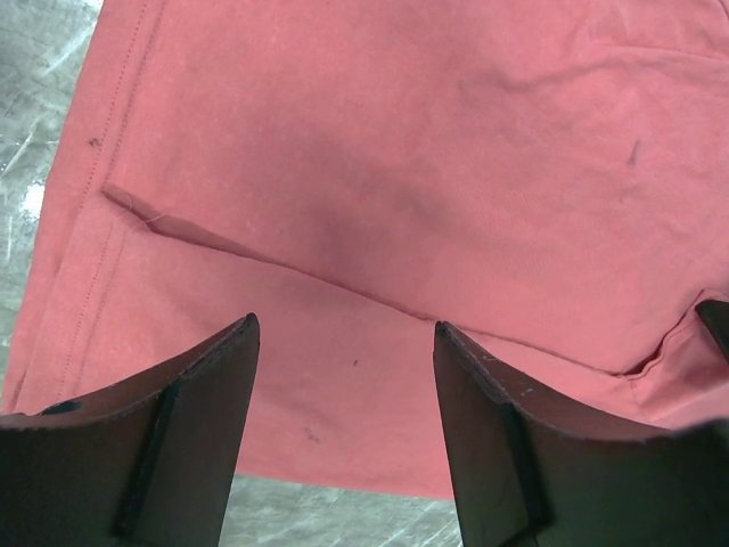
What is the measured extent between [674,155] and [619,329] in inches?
4.95

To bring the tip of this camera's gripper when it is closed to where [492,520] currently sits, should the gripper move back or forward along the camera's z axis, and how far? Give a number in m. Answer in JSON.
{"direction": "back", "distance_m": 0.067}

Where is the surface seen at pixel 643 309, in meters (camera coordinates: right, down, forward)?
(0.208, 0.024, 0.328)

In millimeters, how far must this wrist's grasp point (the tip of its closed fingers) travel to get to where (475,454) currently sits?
65

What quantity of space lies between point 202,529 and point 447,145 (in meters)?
0.20

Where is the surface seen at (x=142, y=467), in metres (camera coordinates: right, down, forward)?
(-0.037, 0.032, 0.073)

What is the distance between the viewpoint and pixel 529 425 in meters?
0.07

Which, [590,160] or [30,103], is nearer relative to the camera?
[30,103]

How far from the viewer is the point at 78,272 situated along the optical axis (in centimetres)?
20.1

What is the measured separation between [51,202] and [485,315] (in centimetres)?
23.8

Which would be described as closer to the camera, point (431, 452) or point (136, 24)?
point (136, 24)

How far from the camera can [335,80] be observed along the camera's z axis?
206 millimetres

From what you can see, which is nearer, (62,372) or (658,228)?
(62,372)

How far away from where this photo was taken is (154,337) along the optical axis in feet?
0.73

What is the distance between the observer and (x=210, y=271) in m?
0.22

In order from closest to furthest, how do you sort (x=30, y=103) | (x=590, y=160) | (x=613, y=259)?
(x=30, y=103) < (x=590, y=160) < (x=613, y=259)

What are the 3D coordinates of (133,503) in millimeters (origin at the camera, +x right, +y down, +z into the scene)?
(-37, 37, 71)

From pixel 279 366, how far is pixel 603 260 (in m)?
0.22

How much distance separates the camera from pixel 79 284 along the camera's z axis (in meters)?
0.20

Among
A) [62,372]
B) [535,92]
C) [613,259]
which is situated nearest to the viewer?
[62,372]

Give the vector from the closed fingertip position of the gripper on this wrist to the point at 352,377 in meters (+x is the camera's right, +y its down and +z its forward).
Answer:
(0.000, 0.043, 0.119)

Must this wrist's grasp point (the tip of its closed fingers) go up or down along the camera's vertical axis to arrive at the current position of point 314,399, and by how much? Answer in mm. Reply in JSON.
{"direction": "down", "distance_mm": 56}

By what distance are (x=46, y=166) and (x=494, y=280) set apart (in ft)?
0.78

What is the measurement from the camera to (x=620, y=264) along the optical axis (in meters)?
0.30

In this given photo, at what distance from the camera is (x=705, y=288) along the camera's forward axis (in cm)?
34.2

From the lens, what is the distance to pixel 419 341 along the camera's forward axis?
273 mm

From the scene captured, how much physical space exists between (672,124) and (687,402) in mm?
250
